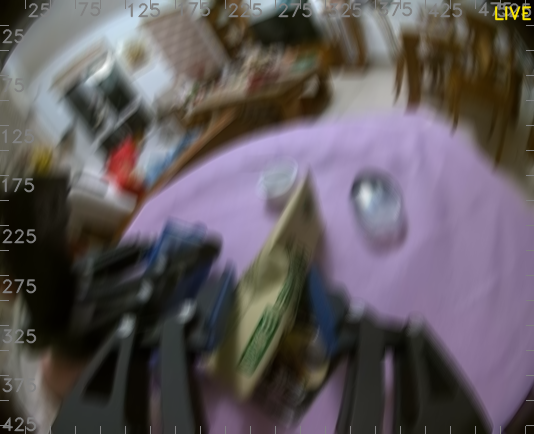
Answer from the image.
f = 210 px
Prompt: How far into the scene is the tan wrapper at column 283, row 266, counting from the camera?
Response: 0.4 ft

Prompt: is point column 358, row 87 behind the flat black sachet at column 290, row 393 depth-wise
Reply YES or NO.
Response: YES

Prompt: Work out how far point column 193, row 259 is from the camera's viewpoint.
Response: 0.5 ft

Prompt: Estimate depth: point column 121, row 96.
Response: 6.7 ft

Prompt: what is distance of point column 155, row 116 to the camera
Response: 8.3 ft

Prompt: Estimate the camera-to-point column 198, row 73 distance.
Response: 9.1 ft

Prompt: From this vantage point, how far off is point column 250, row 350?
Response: 0.3 ft

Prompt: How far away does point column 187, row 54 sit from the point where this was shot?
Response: 8.0 ft

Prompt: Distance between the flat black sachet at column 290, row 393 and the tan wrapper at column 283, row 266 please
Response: 0.3 ft

